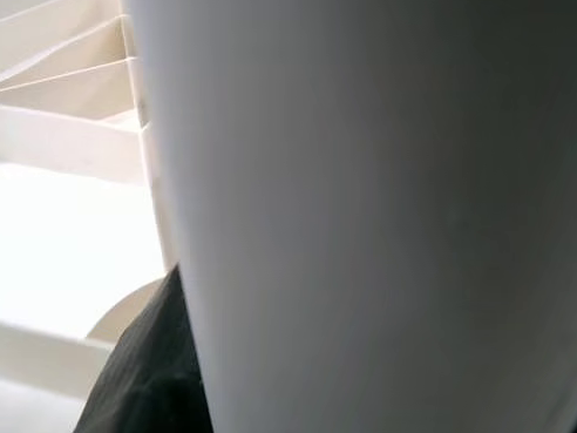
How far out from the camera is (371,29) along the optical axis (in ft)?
0.136

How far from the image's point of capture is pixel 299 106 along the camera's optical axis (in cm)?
4.6

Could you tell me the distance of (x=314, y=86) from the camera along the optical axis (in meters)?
0.045

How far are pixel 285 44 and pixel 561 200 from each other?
3.2 centimetres

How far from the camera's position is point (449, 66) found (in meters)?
0.042

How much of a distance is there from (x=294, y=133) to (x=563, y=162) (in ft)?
0.088

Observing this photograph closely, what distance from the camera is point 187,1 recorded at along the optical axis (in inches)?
1.88

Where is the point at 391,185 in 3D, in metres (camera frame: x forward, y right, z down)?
(0.047, 0.010, -0.003)

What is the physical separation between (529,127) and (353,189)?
1.8cm

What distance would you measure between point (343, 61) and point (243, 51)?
10 millimetres

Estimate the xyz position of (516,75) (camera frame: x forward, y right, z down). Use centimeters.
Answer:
(4.2, 2.1, -1.3)

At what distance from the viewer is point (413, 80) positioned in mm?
43

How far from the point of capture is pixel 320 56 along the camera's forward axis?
0.043 metres

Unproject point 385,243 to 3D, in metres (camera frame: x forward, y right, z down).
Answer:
(0.050, 0.010, 0.003)

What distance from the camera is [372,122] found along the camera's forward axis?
0.045 m

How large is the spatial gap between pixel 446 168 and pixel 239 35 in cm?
2.4

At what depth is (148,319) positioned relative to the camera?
0.066m
